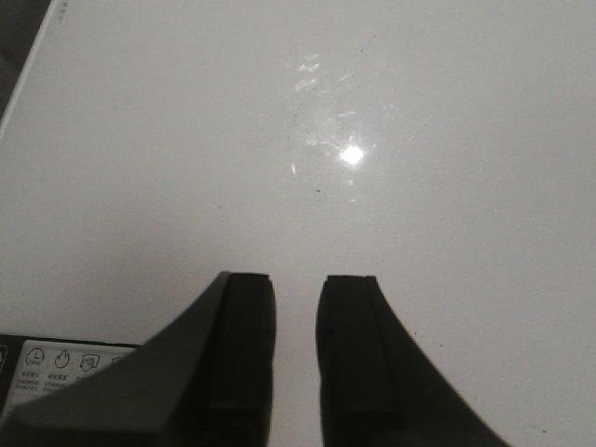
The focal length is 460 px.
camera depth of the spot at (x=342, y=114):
35.7 cm.
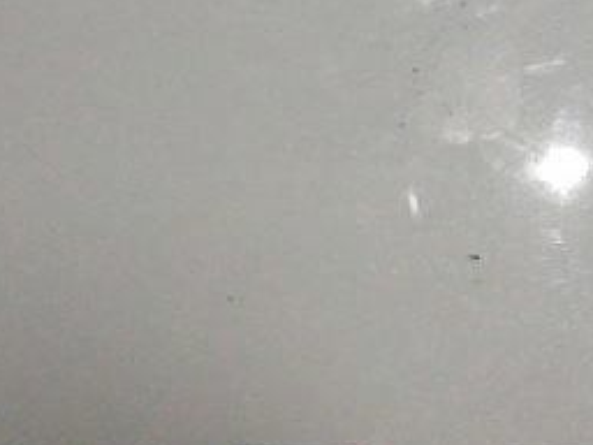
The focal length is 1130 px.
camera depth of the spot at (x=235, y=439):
32.2 cm.
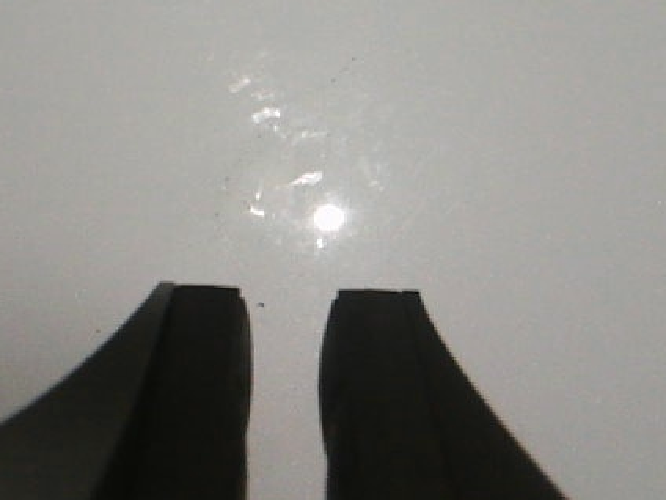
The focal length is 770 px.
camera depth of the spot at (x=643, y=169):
37.4 cm.
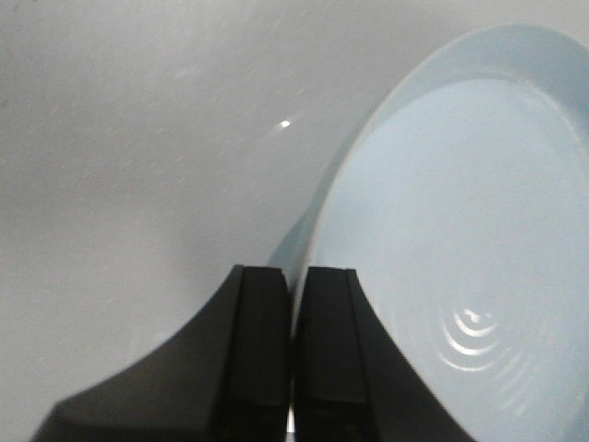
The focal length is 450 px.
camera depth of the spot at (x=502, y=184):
17.1 cm.
